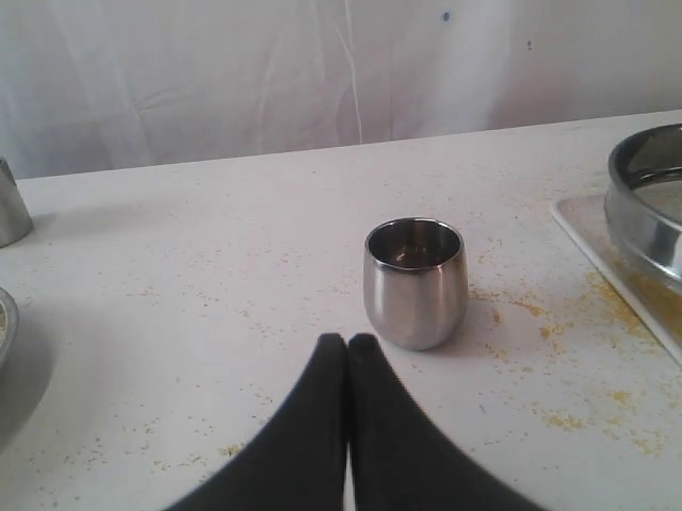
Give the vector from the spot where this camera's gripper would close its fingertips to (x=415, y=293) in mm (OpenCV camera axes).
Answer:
(47, 8, 217)

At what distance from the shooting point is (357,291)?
1.421 ft

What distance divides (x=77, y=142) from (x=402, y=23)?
50.5 centimetres

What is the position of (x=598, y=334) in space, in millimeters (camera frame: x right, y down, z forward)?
(182, 72, 372)

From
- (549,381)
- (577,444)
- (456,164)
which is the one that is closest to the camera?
(577,444)

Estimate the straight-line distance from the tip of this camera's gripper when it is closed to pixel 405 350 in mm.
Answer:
260

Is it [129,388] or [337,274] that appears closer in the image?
[129,388]

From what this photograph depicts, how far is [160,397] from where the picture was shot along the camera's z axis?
1.152 ft

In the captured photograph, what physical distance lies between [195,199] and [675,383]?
0.495 m

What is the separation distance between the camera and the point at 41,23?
69.9 centimetres

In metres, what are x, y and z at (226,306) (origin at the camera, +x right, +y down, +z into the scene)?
(-0.093, 0.061, 0.430)

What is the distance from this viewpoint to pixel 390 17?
0.710 meters

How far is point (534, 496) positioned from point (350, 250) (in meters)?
0.262

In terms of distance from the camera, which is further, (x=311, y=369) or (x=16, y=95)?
(x=16, y=95)

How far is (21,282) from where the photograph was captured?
1.603 feet

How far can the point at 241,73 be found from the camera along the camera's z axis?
745 millimetres

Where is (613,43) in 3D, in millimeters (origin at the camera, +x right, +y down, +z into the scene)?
(377, -261, 732)

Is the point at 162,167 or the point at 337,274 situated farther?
the point at 162,167

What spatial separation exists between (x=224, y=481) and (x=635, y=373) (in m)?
0.347

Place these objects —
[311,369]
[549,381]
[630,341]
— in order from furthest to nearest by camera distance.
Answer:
[630,341], [549,381], [311,369]

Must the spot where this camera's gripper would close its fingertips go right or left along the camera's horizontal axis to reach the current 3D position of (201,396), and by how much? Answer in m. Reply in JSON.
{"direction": "left", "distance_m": 0.093}

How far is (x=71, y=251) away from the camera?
53.2 centimetres

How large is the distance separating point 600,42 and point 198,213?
1.928 ft

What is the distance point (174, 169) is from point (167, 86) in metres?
0.128

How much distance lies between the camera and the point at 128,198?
0.642 meters

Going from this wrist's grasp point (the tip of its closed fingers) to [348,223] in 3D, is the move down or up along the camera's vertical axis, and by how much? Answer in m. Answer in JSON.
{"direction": "up", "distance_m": 0.041}

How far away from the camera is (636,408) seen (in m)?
0.316
